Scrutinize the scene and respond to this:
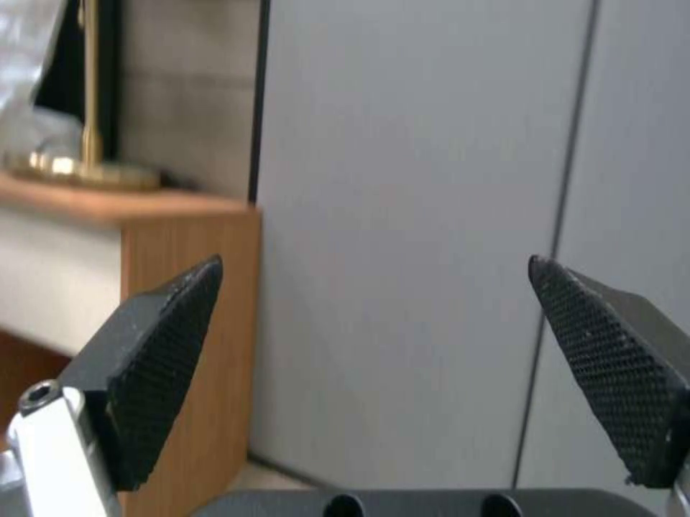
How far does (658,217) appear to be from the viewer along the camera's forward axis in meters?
0.487

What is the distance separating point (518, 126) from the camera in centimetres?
53.2

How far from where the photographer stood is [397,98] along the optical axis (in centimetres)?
58.7

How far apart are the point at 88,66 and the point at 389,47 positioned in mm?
512

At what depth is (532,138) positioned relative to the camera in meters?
0.528

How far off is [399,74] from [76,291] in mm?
515

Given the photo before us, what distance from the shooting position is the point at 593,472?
56.8cm

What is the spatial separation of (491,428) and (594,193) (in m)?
0.331

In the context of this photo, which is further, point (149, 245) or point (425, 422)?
point (425, 422)

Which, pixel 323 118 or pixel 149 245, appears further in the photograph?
pixel 323 118

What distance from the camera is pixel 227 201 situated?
27.67 inches

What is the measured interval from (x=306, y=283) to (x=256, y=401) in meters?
0.245

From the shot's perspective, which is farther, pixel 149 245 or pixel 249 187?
pixel 249 187

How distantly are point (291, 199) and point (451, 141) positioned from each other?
0.304m

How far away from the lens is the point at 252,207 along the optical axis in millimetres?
680

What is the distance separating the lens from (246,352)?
71.8 cm

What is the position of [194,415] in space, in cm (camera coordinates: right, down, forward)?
(-25.1, 19.7, 57.4)

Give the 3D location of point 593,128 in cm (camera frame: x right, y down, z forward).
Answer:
(35.4, -13.7, 49.9)

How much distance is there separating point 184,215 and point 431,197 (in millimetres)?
385

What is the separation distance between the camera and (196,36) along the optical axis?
0.694 metres

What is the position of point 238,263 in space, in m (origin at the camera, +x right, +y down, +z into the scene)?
(-0.196, 0.009, 0.635)
